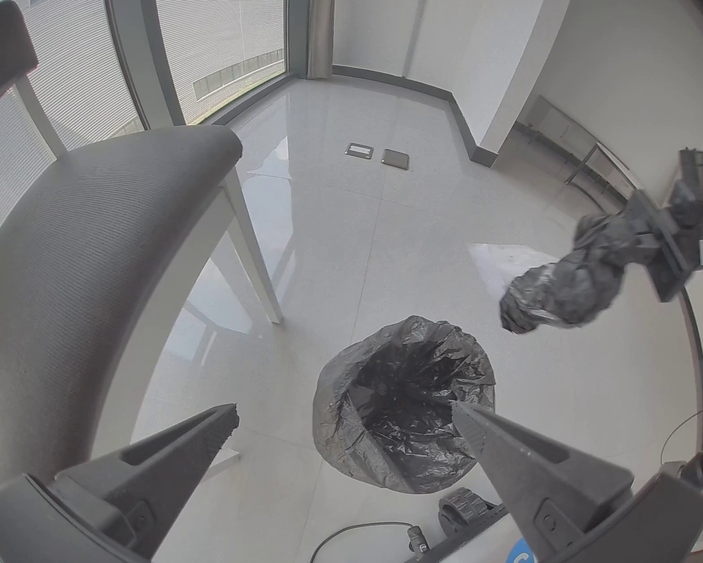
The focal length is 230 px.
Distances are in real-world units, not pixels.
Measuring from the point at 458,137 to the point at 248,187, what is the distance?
57.45 inches

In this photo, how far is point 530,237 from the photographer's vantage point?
3.117 feet

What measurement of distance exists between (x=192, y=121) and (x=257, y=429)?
136.7 cm

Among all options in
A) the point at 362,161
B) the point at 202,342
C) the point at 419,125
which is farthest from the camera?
the point at 419,125

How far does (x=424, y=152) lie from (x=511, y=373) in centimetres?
115.1

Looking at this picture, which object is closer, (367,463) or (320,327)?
(367,463)

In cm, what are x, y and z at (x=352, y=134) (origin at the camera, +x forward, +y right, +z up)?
(117.4, 1.5, 82.0)

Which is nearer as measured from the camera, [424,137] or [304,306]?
[304,306]

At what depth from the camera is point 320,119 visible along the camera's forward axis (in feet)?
4.08

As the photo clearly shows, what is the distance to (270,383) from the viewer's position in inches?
19.19

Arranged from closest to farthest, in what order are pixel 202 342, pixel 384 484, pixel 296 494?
pixel 384 484 < pixel 296 494 < pixel 202 342

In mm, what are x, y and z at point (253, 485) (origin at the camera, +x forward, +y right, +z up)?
(360, -205, -434)

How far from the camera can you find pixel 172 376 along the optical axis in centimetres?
44.3

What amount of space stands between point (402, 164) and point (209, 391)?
3.888 ft

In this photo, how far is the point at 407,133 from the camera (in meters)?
1.29

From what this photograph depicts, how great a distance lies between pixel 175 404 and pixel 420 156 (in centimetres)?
143.2

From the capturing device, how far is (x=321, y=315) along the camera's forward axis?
23.71 inches

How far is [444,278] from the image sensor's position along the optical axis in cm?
73.1

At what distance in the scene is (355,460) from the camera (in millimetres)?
244

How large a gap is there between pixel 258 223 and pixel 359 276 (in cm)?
39.1

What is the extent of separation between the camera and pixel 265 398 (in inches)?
18.40

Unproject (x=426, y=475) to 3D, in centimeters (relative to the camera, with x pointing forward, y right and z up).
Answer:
(24.3, 10.5, -25.7)

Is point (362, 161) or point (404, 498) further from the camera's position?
point (362, 161)
